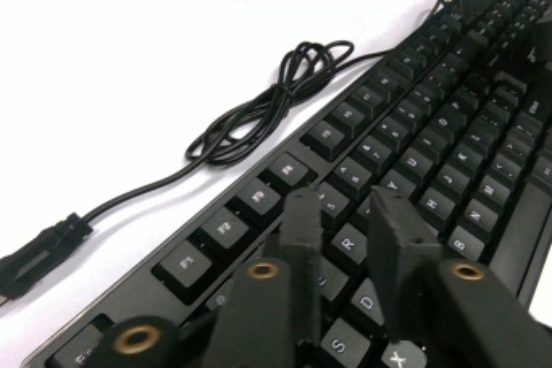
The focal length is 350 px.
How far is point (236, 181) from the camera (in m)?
0.150
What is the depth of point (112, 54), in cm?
20.6
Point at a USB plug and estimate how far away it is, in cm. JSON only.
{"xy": [15, 273], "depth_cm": 12.4}
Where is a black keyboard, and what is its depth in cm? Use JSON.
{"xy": [457, 126], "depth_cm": 19.0}
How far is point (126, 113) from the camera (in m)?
0.184
